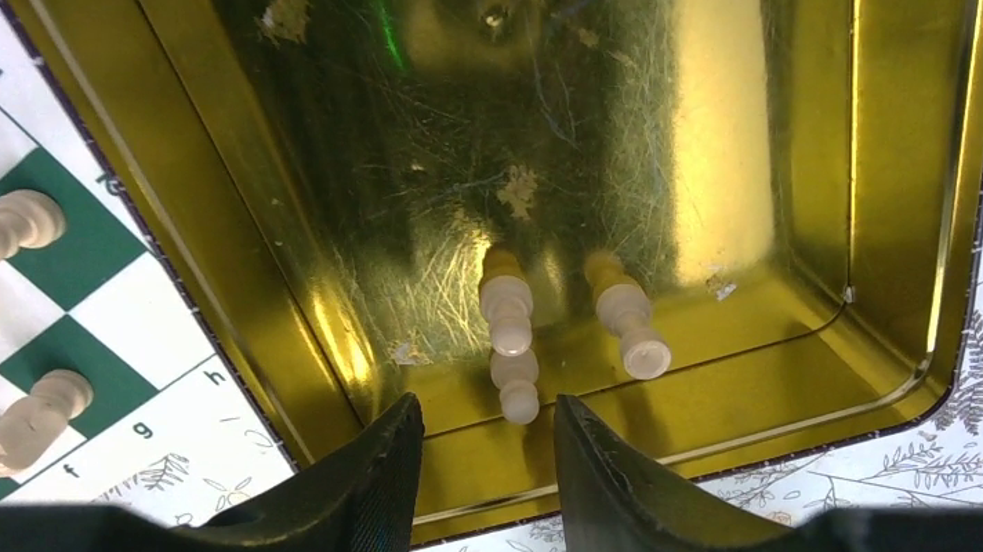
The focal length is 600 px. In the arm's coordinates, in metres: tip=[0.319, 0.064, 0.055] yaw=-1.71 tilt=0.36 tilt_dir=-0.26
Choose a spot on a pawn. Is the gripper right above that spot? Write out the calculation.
Pawn: pixel (21, 222)
Going straight down, the gripper lands at: (484, 316)
Offset right in the image ≈ -0.124 m
Offset up in the image ≈ 0.038 m
Image right, in the arm's axes = (cos(yaw), sin(yaw)) = (cos(-1.71), sin(-1.71)) = (-0.139, -0.990)
Image up, in the arm's axes = (-sin(yaw), cos(yaw)) = (0.990, -0.139)
Move = offset right · image right + offset up · image up = -0.124 · (-0.139, -0.990) + 0.038 · (0.990, -0.139) = (0.055, 0.117) m
Goal = tip + move = (0.319, 0.064) + (0.055, 0.117) = (0.374, 0.181) m
Length of the move = √(0.055² + 0.117²) = 0.129 m
Lined up (within 0.02 m)? 0.129 ≥ 0.02, so no
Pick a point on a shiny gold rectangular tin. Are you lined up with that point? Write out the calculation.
Shiny gold rectangular tin: pixel (733, 138)
Going straight down, the gripper lands at: (484, 316)
Offset right in the image ≈ 0.070 m
Offset up in the image ≈ 0.055 m
Image right, in the arm's axes = (cos(yaw), sin(yaw)) = (cos(-1.71), sin(-1.71)) = (-0.139, -0.990)
Image up, in the arm's axes = (-sin(yaw), cos(yaw)) = (0.990, -0.139)
Move = offset right · image right + offset up · image up = 0.070 · (-0.139, -0.990) + 0.055 · (0.990, -0.139) = (0.045, -0.077) m
Goal = tip + move = (0.319, 0.064) + (0.045, -0.077) = (0.364, -0.013) m
Length of the move = √(0.045² + (-0.077)²) = 0.089 m
Lined up (within 0.02 m)? 0.089 ≥ 0.02, so no
